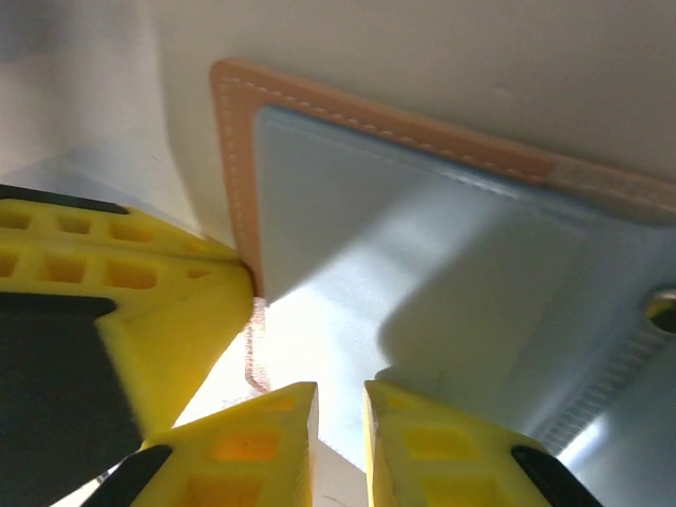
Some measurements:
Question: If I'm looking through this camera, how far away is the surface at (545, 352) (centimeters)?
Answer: roughly 6.7 centimeters

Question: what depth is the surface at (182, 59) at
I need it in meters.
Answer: roughly 0.082 meters

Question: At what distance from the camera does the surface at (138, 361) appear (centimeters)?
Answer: roughly 7.7 centimeters

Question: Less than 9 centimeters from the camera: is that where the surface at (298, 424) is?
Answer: yes

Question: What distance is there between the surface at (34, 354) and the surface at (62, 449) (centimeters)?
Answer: roughly 2.3 centimeters

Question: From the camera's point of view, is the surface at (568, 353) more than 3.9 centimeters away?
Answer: yes

